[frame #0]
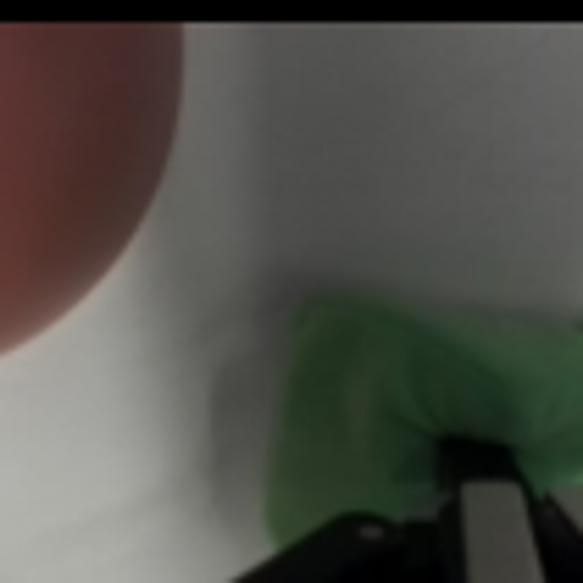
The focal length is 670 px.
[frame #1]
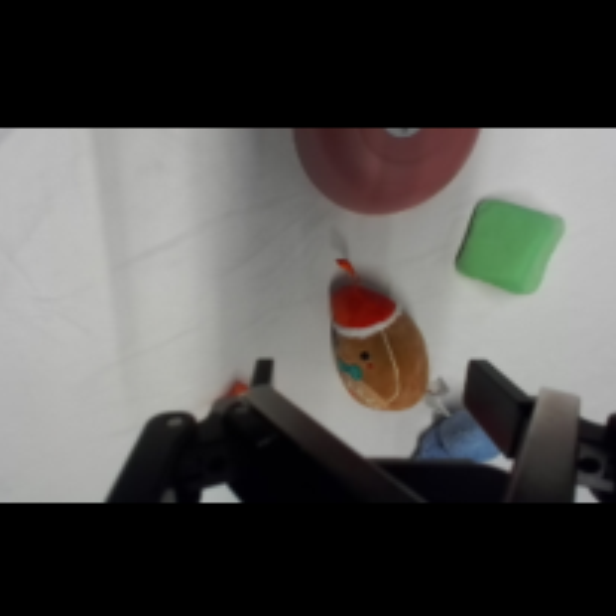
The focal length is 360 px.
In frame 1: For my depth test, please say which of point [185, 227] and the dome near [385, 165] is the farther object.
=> point [185, 227]
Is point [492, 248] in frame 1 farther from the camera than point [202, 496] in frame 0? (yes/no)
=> yes
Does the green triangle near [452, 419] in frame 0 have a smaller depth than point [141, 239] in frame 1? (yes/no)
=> yes
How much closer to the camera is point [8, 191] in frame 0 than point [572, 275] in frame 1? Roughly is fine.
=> 29 cm
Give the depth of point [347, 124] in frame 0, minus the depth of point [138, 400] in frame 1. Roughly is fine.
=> -24 cm
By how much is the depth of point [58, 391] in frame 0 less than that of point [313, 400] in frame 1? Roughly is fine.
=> 26 cm
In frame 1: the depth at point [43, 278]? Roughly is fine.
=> 36 cm
